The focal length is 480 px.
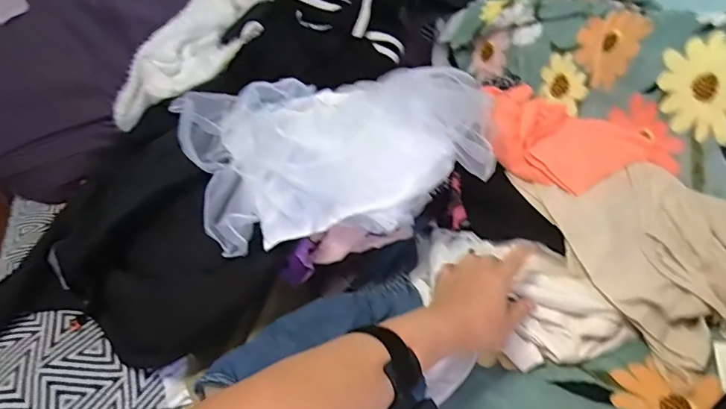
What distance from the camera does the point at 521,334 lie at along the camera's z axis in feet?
1.769

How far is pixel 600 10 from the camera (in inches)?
29.21

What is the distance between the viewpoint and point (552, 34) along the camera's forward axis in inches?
30.49

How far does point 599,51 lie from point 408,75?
0.344m

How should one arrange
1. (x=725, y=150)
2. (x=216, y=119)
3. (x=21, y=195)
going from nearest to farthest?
1. (x=725, y=150)
2. (x=216, y=119)
3. (x=21, y=195)

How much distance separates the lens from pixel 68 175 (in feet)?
3.583

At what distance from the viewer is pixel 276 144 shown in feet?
1.975

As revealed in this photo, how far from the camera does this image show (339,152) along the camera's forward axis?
0.588m

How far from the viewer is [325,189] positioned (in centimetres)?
58.5

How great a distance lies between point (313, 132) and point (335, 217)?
0.115 m

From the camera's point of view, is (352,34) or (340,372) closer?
(340,372)

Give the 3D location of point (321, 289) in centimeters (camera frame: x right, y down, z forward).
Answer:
(-5.4, 11.0, 63.0)

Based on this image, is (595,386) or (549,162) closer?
(595,386)

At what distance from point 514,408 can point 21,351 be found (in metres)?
0.660

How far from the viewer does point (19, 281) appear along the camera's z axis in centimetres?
73.9

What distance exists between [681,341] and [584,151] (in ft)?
0.843

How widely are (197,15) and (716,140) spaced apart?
2.741 ft

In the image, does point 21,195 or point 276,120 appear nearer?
point 276,120

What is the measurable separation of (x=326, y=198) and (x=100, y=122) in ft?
2.601

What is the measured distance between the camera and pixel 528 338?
53.7 centimetres

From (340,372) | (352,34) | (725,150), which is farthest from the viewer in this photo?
(352,34)

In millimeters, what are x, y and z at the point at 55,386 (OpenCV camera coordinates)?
(-405, 240, 636)

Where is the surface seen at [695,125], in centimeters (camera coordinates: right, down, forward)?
(41.7, -10.0, 60.6)
